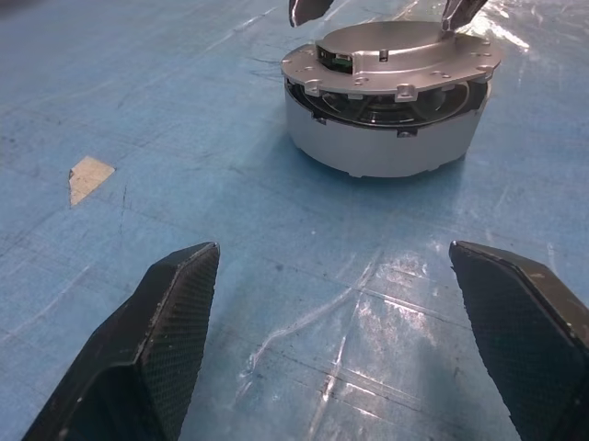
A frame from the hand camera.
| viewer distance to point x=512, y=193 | 16 centimetres |
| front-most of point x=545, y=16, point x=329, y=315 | Point x=329, y=315 |
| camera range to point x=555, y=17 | 29 centimetres |
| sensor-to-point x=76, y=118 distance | 23 centimetres |
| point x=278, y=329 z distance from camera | 13 centimetres |
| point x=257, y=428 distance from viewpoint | 11 centimetres |
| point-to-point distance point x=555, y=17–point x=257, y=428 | 37 centimetres |
